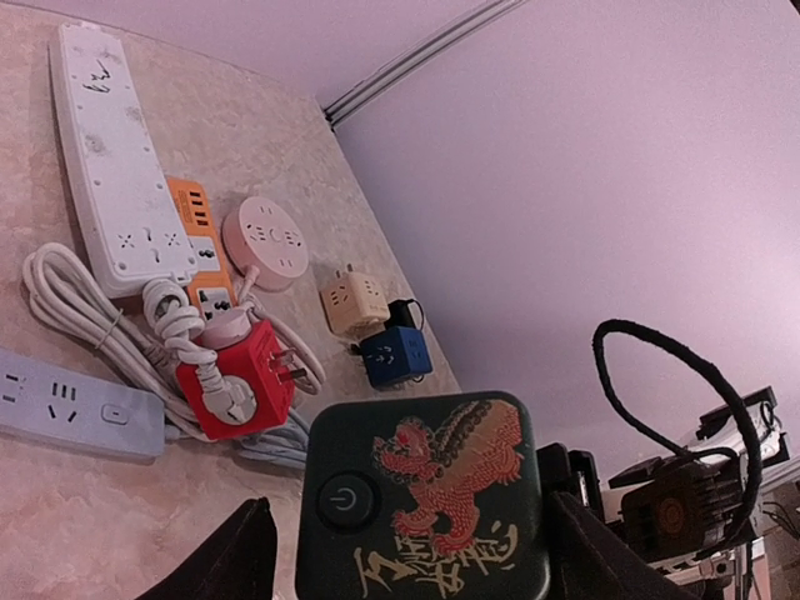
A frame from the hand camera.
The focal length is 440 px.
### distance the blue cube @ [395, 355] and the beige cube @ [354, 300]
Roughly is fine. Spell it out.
eight centimetres

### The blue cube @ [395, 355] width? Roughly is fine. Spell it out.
eight centimetres

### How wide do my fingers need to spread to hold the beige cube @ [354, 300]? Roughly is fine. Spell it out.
seven centimetres

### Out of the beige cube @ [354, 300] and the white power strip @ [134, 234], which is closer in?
the white power strip

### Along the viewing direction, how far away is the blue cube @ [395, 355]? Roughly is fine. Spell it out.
fifty-two centimetres

